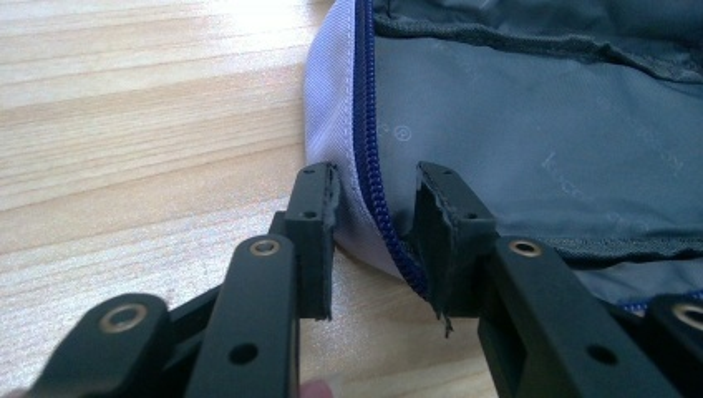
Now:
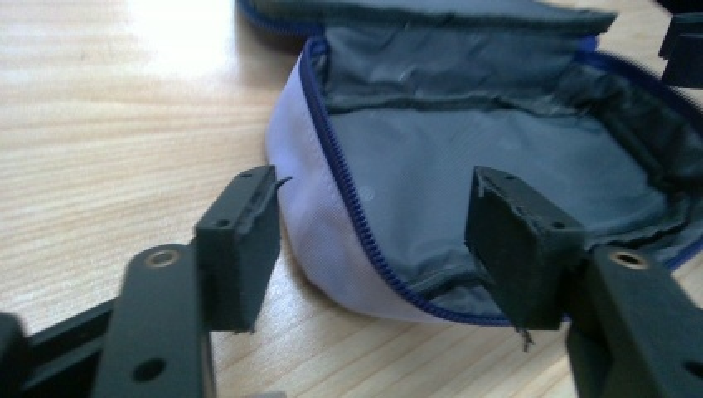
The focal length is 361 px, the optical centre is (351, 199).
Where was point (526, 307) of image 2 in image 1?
on the gripper
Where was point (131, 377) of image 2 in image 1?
on the gripper
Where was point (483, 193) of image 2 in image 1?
on the gripper
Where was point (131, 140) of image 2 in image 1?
out of view
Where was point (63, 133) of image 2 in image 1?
out of view
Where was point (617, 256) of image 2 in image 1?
on the gripper
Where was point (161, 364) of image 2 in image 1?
on the gripper
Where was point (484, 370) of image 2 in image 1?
out of view
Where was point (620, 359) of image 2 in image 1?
on the gripper
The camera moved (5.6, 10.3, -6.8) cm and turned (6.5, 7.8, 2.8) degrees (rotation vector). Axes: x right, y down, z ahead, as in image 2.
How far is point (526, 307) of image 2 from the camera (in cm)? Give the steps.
In image 1: it moves with the camera, so can't triangulate
Depth ≈ 7.7 cm
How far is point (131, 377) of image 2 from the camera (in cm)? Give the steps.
In image 1: it moves with the camera, so can't triangulate
Depth ≈ 4.7 cm
